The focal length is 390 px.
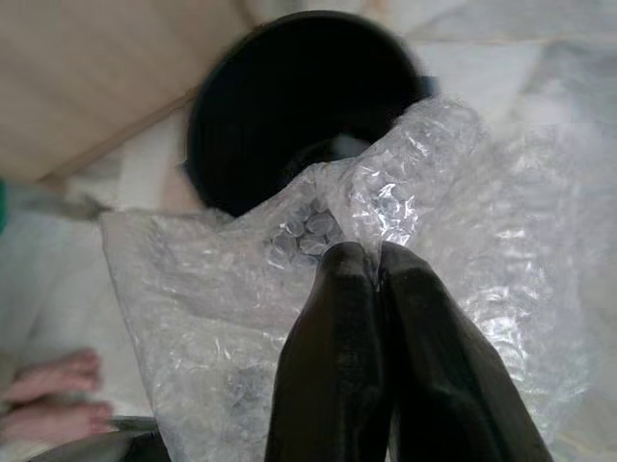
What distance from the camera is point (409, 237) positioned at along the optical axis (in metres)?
0.10

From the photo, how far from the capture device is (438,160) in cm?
12.2

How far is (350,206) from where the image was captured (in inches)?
4.20

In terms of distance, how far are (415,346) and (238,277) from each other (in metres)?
0.09

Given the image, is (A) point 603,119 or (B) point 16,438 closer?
(A) point 603,119

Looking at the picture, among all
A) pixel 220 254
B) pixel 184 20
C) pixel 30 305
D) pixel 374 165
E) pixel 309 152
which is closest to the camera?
pixel 374 165

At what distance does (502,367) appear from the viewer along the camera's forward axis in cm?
6.3

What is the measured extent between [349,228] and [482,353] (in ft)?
0.16

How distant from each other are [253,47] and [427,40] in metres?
0.40

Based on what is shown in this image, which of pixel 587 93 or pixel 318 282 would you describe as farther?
pixel 587 93

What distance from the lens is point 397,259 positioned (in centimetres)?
8.0

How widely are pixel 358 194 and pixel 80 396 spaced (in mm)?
891

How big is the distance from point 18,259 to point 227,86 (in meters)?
0.71

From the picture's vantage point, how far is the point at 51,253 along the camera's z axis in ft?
2.82

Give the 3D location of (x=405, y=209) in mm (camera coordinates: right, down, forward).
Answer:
(27, -7, 108)

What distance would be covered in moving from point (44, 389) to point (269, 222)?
0.85m

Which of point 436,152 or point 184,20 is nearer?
point 436,152

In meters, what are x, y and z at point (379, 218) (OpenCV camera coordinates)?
(0.019, -0.004, 0.104)

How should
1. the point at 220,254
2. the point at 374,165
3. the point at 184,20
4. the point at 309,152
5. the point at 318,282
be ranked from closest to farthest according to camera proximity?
1. the point at 318,282
2. the point at 374,165
3. the point at 220,254
4. the point at 184,20
5. the point at 309,152

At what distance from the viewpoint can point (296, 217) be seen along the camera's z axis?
0.432 feet

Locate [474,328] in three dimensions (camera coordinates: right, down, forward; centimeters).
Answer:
(2.8, 1.6, 6.5)

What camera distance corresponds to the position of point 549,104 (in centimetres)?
64.7

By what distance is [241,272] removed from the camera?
0.14 m
